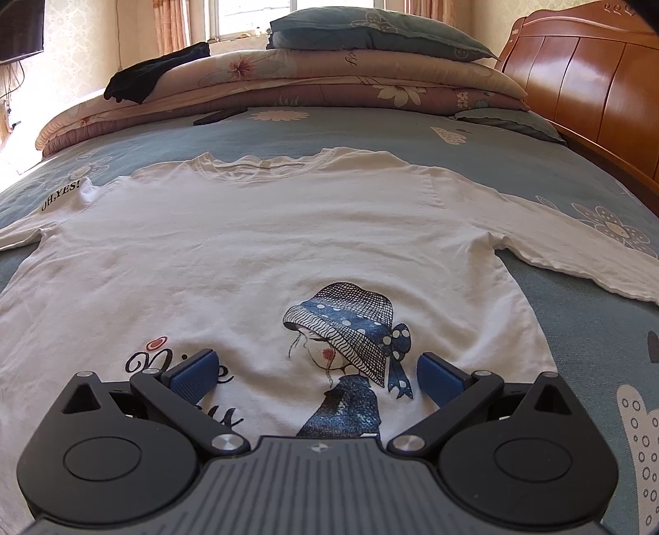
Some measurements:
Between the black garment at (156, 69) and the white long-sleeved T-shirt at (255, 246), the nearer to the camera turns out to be the white long-sleeved T-shirt.
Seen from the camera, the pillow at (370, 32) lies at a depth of 65 cm.
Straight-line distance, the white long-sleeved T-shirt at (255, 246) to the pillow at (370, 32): 83 cm.
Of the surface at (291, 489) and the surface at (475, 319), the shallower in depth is the surface at (291, 489).
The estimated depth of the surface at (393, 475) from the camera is 5 cm.
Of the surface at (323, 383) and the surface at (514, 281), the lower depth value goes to the surface at (323, 383).
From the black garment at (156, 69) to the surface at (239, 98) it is 32 cm.
